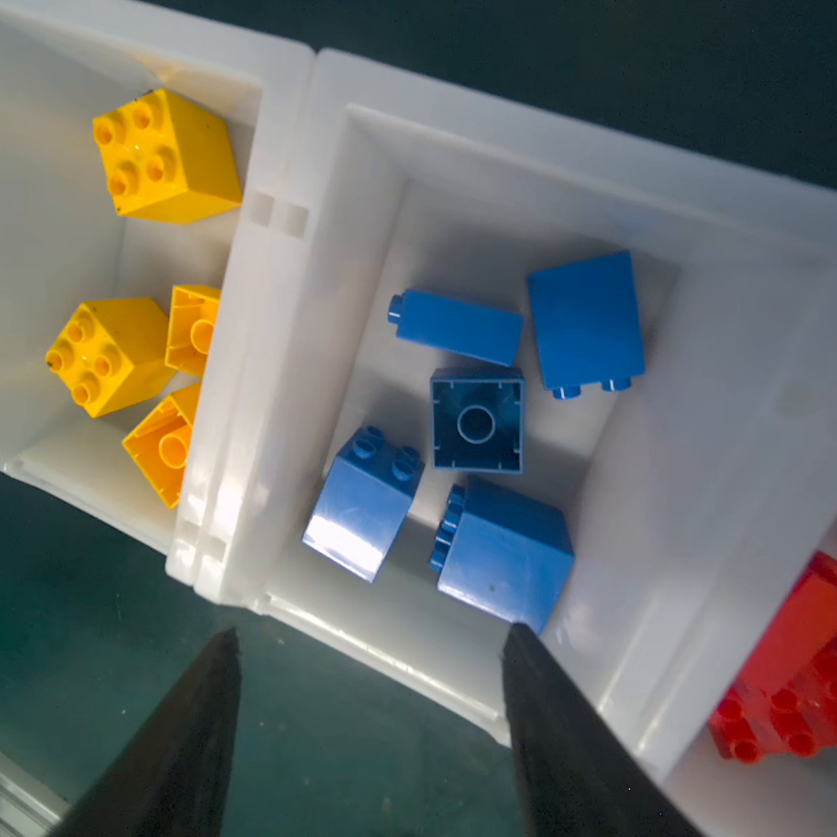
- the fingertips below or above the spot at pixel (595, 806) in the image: above
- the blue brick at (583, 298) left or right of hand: right
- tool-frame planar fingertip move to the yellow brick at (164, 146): left by 3 inches and up by 3 inches
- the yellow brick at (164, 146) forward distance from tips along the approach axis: 5 inches
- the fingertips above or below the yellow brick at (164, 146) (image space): below
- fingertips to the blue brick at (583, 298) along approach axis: 3 inches
